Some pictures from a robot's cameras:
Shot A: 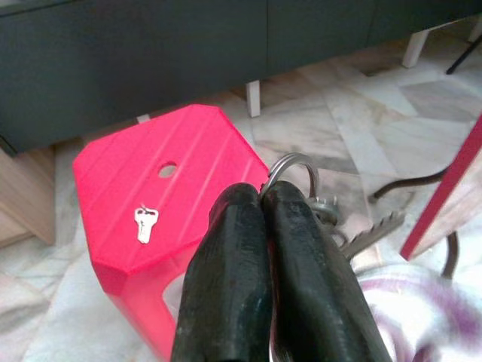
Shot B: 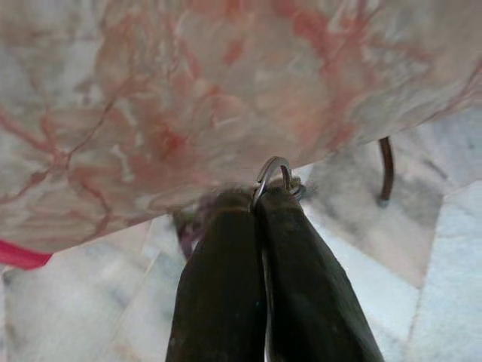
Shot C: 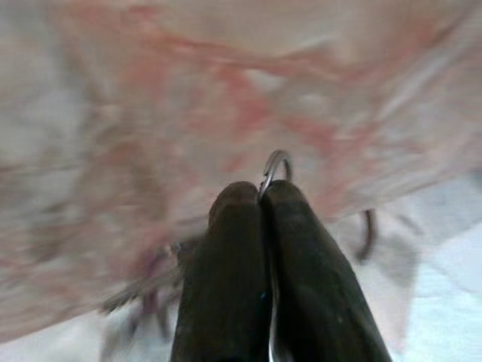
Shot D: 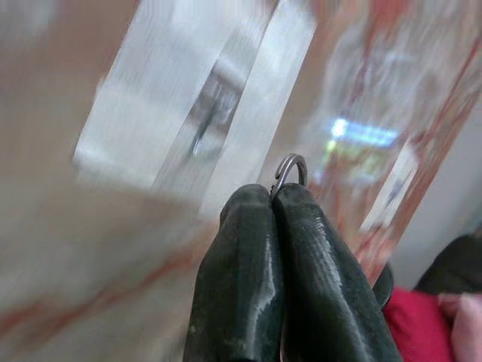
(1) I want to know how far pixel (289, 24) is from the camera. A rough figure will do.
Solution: 137 millimeters.
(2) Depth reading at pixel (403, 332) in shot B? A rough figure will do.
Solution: 625 millimeters.
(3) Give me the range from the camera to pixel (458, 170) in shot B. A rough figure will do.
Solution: 764 millimeters.
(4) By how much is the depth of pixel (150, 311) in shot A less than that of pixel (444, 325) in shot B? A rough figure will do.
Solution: 210 millimeters.
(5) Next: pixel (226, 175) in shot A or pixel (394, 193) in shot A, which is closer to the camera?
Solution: Pixel (226, 175) in shot A.
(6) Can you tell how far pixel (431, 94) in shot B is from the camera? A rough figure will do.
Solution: 459 millimeters.
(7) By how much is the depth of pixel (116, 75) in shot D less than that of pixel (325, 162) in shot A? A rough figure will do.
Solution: 897 millimeters.
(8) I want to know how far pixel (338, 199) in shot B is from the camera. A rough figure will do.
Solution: 746 millimeters.
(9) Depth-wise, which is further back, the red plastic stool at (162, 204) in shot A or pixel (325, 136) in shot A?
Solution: Pixel (325, 136) in shot A.
